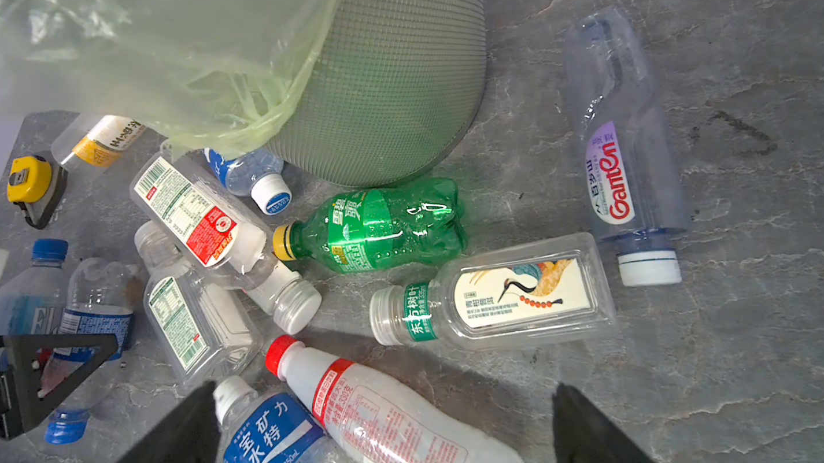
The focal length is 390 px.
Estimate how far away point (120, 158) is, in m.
0.494
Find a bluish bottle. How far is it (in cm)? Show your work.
Location: (634, 178)
Opposite edges: (595, 13), (653, 284)
Apparent span = sqrt((653 - 595)^2 + (284 - 13)^2) = 277 px
Physical span: about 18.0 cm
Depth = focal length * physical span / apparent span = 390 * 18.0 / 277 = 25.3 cm
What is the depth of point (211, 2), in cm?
10.7
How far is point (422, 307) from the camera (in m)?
0.276
